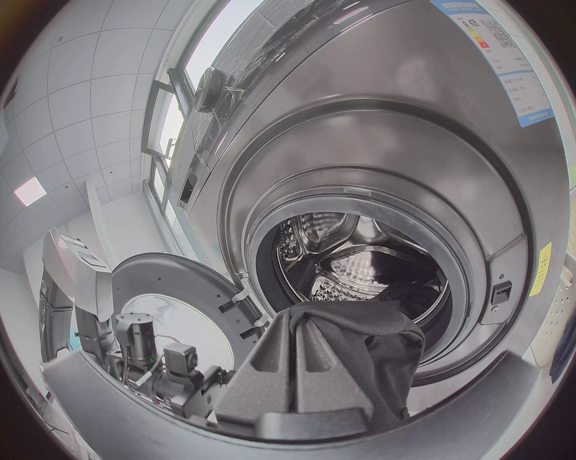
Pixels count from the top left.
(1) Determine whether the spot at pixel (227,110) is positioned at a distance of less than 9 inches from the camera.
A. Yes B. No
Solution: A
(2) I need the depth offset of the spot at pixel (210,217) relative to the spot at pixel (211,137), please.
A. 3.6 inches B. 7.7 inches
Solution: A
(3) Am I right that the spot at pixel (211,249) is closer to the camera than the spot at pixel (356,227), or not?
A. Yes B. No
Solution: A
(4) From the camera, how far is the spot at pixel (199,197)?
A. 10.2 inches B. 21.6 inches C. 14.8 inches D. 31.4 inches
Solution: A
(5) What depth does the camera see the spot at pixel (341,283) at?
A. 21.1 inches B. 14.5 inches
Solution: A
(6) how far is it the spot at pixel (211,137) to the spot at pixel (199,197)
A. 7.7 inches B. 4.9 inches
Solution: B
